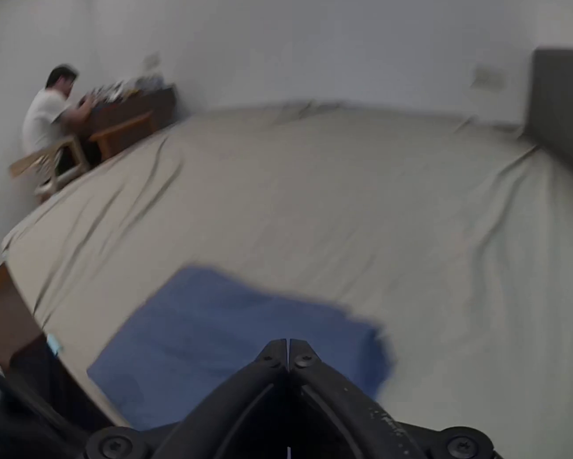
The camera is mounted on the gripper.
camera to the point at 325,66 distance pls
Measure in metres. 1.158
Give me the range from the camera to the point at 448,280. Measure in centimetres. 23.9
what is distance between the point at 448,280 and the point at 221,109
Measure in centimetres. 136.0
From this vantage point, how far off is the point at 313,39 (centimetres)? 108.1
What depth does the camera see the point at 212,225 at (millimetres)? 383
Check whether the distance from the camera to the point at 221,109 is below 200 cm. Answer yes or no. yes
